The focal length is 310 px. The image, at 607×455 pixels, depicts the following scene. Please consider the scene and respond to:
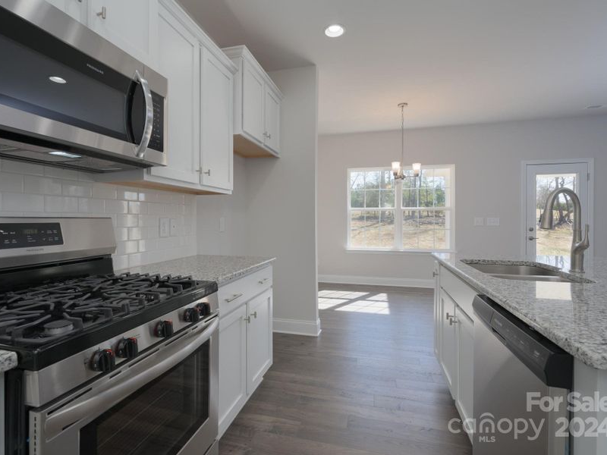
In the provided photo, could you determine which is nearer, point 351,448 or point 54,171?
point 54,171

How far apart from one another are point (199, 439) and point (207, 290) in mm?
618

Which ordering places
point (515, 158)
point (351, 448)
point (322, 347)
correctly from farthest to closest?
1. point (515, 158)
2. point (322, 347)
3. point (351, 448)

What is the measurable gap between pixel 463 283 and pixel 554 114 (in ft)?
15.8

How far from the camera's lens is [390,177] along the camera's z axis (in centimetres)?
581

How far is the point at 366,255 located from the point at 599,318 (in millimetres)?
4935

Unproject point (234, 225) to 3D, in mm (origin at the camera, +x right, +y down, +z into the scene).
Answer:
(-693, -19, 3142)

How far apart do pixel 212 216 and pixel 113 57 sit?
1.60 meters

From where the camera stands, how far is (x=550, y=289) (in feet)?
4.10

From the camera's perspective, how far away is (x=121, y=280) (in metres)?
1.35

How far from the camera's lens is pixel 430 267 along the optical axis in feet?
18.0

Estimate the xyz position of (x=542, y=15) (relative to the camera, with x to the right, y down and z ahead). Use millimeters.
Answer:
(1891, -1678, 2542)

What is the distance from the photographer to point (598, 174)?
4.97 meters

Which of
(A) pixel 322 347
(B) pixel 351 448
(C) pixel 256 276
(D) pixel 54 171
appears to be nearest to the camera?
(D) pixel 54 171

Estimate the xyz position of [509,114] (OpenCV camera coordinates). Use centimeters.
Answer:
(313, -171, 487)

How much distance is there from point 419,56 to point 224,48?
6.32 feet

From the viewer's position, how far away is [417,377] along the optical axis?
95.5 inches

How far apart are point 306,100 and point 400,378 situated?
2.71m

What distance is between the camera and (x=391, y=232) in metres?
5.82

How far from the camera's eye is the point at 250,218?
11.2 ft

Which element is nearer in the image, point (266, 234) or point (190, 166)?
point (190, 166)

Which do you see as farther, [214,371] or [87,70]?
[214,371]

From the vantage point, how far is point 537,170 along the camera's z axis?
5.17 metres
